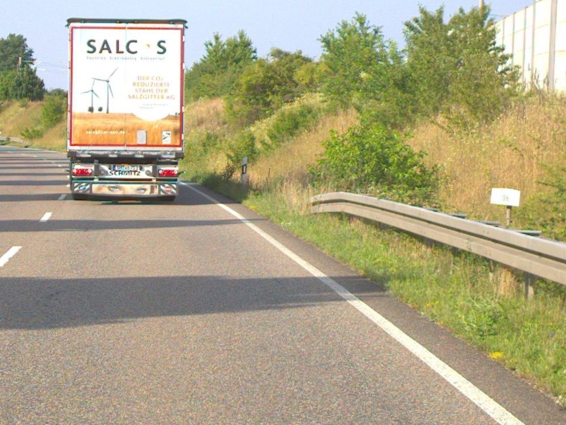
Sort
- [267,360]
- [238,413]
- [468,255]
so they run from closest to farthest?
[238,413], [267,360], [468,255]

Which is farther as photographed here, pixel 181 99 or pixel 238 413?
pixel 181 99

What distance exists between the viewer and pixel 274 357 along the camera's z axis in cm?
1354

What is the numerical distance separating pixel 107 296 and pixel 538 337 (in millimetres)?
5608

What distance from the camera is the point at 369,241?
25719 mm

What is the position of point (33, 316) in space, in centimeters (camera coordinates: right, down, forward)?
(-207, 85, 1629)

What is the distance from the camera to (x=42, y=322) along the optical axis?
15617mm

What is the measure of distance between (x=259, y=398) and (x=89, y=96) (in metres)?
30.6

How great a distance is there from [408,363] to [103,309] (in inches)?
174

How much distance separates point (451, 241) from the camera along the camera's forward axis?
2399 centimetres

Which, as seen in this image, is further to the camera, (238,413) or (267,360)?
(267,360)

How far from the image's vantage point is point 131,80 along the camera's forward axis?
138ft

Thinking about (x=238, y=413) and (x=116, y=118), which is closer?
(x=238, y=413)

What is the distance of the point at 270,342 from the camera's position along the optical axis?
14.5 meters

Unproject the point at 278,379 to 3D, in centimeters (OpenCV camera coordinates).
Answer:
(-3, 104, 1239)

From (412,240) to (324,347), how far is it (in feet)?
37.2

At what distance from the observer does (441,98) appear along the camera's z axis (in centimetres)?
5402

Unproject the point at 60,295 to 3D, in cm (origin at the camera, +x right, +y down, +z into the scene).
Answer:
(-209, 77, 1838)

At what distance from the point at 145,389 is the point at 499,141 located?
29.2m

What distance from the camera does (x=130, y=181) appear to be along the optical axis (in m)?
42.1

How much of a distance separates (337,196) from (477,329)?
58.2ft

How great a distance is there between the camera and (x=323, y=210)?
111 ft

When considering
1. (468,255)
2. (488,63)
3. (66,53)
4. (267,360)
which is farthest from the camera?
(488,63)
